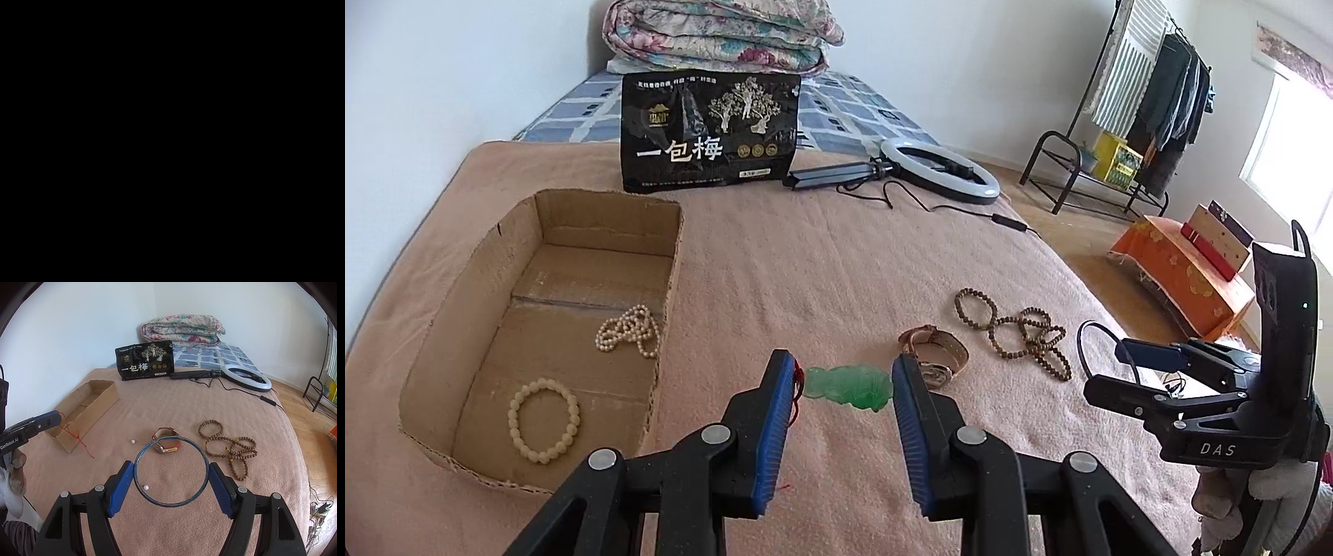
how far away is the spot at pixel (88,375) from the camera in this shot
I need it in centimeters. 61.3 cm
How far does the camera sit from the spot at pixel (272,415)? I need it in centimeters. 32.0 cm
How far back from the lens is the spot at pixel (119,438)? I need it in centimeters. 29.5 cm
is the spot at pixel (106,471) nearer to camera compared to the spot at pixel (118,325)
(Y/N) Y
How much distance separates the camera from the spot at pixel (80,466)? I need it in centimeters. 24.1 cm
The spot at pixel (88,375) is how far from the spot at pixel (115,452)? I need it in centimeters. 62.3 cm
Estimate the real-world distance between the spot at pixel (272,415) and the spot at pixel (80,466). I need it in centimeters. 56.0 cm
